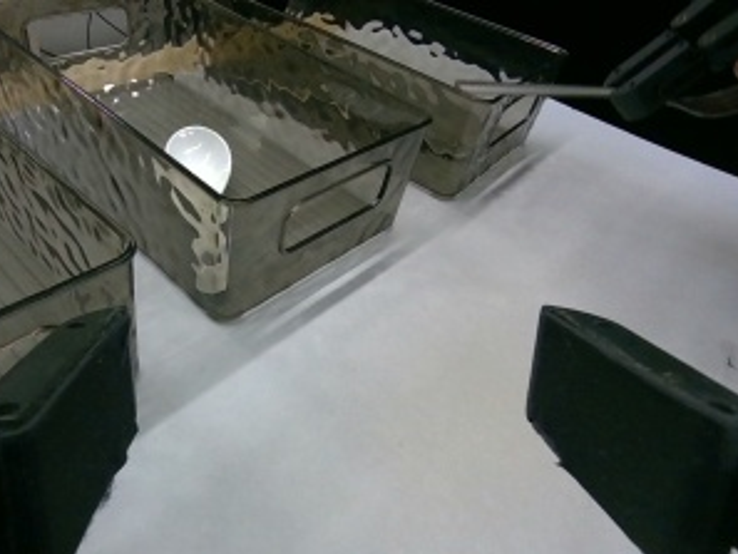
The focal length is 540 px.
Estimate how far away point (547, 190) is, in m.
0.418
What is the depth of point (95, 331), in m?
0.086
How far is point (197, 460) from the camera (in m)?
0.222
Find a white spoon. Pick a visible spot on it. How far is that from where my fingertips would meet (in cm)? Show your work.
Where the fingertips would meet: at (336, 334), depth: about 11.4 cm
White spoon: at (197, 145), depth: about 34.9 cm
Ahead = object depth - fingertip depth = 34.9 - 11.4 = 23.5 cm
Right of the fingertips: about -7.0 cm
Down from the fingertips: about -10.7 cm
Total distance = sqrt(ahead^2 + right^2 + down^2) = sqrt(23.5^2 + (-7.0)^2 + (-10.7)^2) = 26.8 cm
